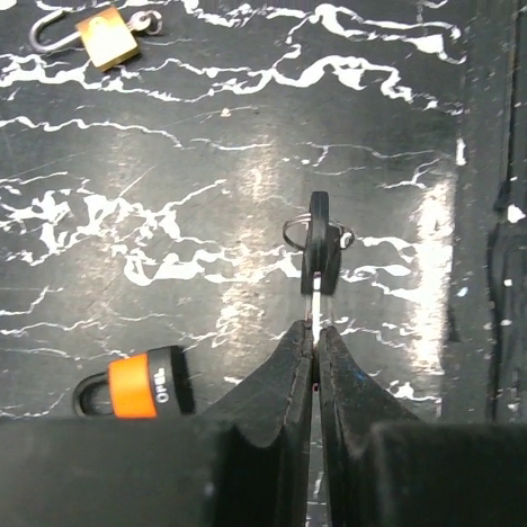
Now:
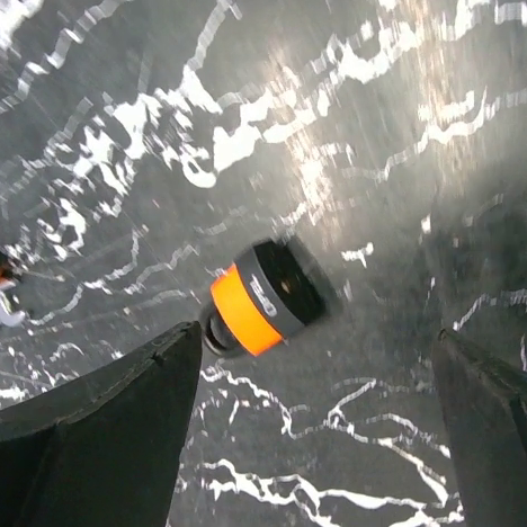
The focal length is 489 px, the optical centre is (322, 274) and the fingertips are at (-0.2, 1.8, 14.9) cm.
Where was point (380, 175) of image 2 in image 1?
[273, 338]
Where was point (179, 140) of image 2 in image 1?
[134, 244]
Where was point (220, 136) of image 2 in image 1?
[171, 259]
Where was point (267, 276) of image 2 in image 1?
[172, 372]
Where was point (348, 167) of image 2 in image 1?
[255, 324]
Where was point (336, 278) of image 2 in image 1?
[212, 392]
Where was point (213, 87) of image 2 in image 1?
[183, 225]
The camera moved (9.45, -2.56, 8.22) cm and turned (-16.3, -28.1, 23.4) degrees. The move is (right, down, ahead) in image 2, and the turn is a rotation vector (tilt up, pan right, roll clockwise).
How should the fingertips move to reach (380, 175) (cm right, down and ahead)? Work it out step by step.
In image 1: (273, 338)
Lens distortion: small
Without the rotation = (273, 338) rotated by (16.3, 28.1, -23.4) degrees = (521, 161)
Parallax in x = 521 − 380 = 141 px
Pixels from centre = 521 − 322 = 199 px
Depth = (focal length × move right − pixels from centre × move ahead) ÷ parallax = (489 × 9.45 − 199 × 8.22) ÷ 141 = (4621.05 − 1635.78) ÷ 141 = 2985.27 ÷ 141 = 21.2 cm
Right of the camera = (x − centre x) × depth ÷ focal length = (380 − 322) × 21.2 ÷ 489 = 2.5 cm
Down from the camera = (y − centre y) × depth ÷ focal length = (175 − 274) × 21.2 ÷ 489 = -4.3 cm
Offset = (right, down, depth) − fingertips = (2.5, -4.3, 21.2) − (-0.2, 1.8, 14.9) = (2.7, -6.1, 6.3) cm
Would closing now pinch that exact spot? no
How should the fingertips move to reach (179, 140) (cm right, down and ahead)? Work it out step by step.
In image 1: (134, 244)
Lens distortion: small
Without the rotation = (134, 244) rotated by (16.3, 28.1, -23.4) degrees = (350, 135)
Parallax in x = 350 − 179 = 171 px
Pixels from centre = 350 − 322 = 28 px
Depth = (focal length × move right − pixels from centre × move ahead) ÷ parallax = (489 × 9.45 − 28 × 8.22) ÷ 171 = (4621.05 − 230.16) ÷ 171 = 4390.89 ÷ 171 = 25.7 cm
Right of the camera = (x − centre x) × depth ÷ focal length = (179 − 322) × 25.7 ÷ 489 = -7.5 cm
Down from the camera = (y − centre y) × depth ÷ focal length = (140 − 274) × 25.7 ÷ 489 = -7.0 cm
Offset = (right, down, depth) − fingertips = (-7.5, -7.0, 25.7) − (-0.2, 1.8, 14.9) = (-7.3, -8.8, 10.8) cm
Would closing now pinch that exact spot? no
